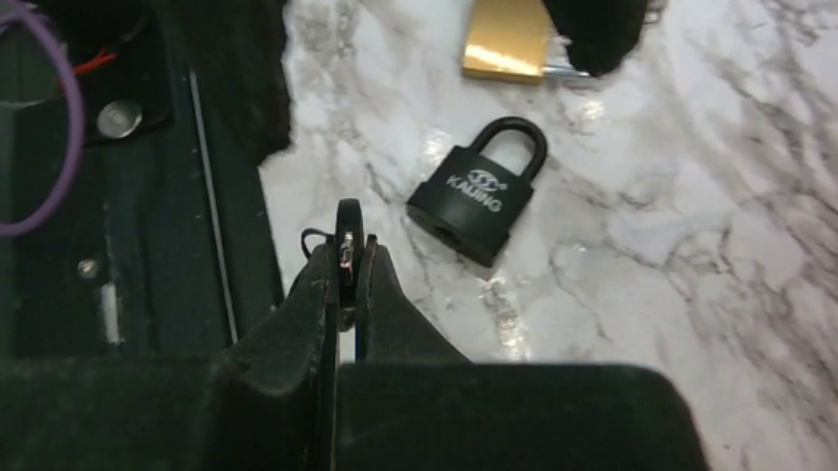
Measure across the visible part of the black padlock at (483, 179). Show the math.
Real size: about 5.0 cm
Opposite edges: (447, 157), (525, 206)
Size in the image = sqrt((525 - 447)^2 + (206 - 157)^2) = 92 px
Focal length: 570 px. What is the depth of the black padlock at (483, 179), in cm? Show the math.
Depth = focal length * real size / size in the image = 570 * 5.0 / 92 = 31.0 cm
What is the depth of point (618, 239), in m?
0.31
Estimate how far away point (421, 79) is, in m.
0.37
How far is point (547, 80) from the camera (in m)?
0.36
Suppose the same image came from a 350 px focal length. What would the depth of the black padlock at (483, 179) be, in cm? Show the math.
Depth = focal length * real size / size in the image = 350 * 5.0 / 92 = 19.0 cm
